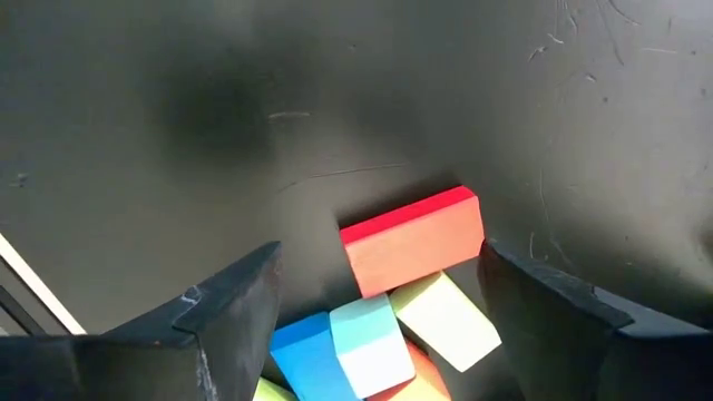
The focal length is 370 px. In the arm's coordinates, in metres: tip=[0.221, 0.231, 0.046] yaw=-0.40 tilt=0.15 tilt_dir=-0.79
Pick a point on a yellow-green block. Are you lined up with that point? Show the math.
Yellow-green block: at (431, 305)
Going straight down, the gripper lands at: (363, 191)
Error right in the picture: about 0.030 m
Error up in the picture: about -0.053 m
Picture right, in the arm's axes = (cos(yaw), sin(yaw)) = (cos(-0.40), sin(-0.40)) = (0.921, -0.389)
Picture up, in the arm's axes = (-sin(yaw), cos(yaw)) = (0.389, 0.921)
Move = error right * picture right + error up * picture up = 0.030 * (0.921, -0.389) + (-0.053) * (0.389, 0.921) = (0.007, -0.060) m
Target = tip + move = (0.221, 0.231) + (0.007, -0.060) = (0.228, 0.171) m
Distance to move = sqrt(0.007^2 + (-0.060)^2) = 0.060 m
Lined up (within 0.02 m)? 0.060 >= 0.02, so no
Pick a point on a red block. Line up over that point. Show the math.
Red block: at (402, 245)
Going straight down, the gripper lands at: (363, 191)
Error right in the picture: about 0.014 m
Error up in the picture: about -0.019 m
Picture right, in the arm's axes = (cos(yaw), sin(yaw)) = (cos(-0.40), sin(-0.40)) = (0.921, -0.389)
Picture up, in the arm's axes = (-sin(yaw), cos(yaw)) = (0.389, 0.921)
Move = error right * picture right + error up * picture up = 0.014 * (0.921, -0.389) + (-0.019) * (0.389, 0.921) = (0.006, -0.023) m
Target = tip + move = (0.221, 0.231) + (0.006, -0.023) = (0.227, 0.208) m
Distance to move = sqrt(0.006^2 + (-0.023)^2) = 0.024 m
Lined up before moving (within 0.02 m)? 0.024 >= 0.02, so no
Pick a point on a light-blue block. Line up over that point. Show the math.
Light-blue block: at (370, 344)
Going straight down, the gripper lands at: (363, 191)
Error right in the picture: about -0.001 m
Error up in the picture: about -0.058 m
Picture right, in the arm's axes = (cos(yaw), sin(yaw)) = (cos(-0.40), sin(-0.40)) = (0.921, -0.389)
Picture up, in the arm's axes = (-sin(yaw), cos(yaw)) = (0.389, 0.921)
Move = error right * picture right + error up * picture up = -0.001 * (0.921, -0.389) + (-0.058) * (0.389, 0.921) = (-0.023, -0.053) m
Target = tip + move = (0.221, 0.231) + (-0.023, -0.053) = (0.198, 0.178) m
Distance to move = sqrt((-0.023)^2 + (-0.053)^2) = 0.058 m
Lined up before moving (within 0.02 m)? 0.058 >= 0.02, so no
